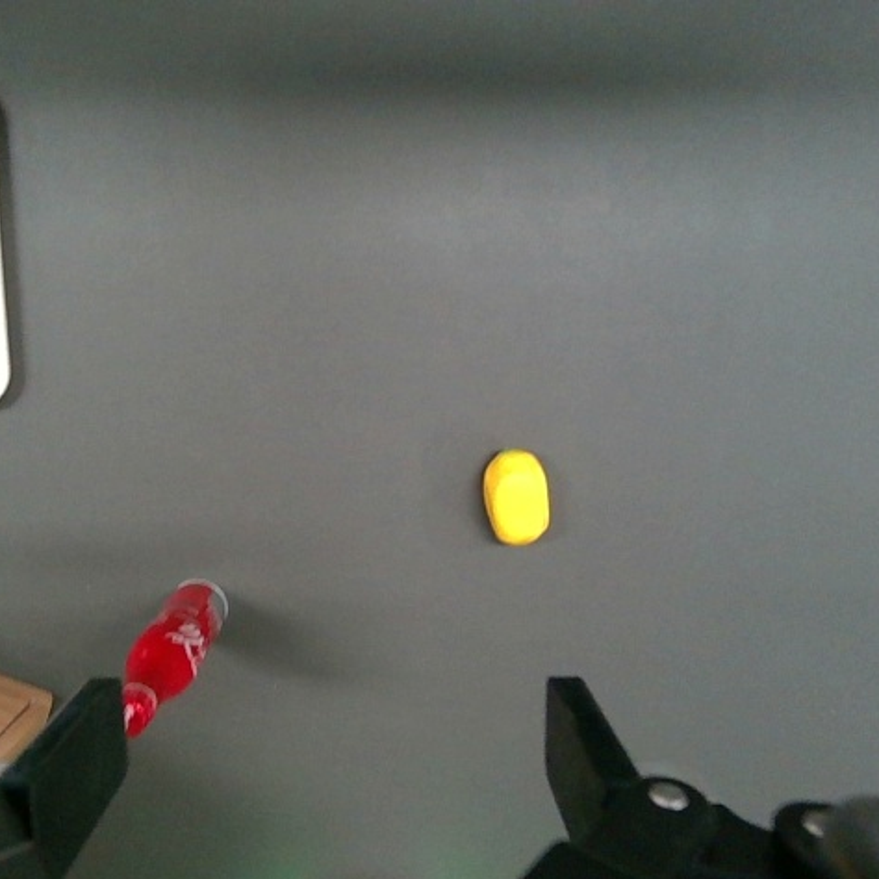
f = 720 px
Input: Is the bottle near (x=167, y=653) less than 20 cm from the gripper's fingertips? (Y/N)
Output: N.
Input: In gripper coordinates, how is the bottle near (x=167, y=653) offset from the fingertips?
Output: Left: 14.1 cm; down: 14.4 cm; forward: 34.7 cm.
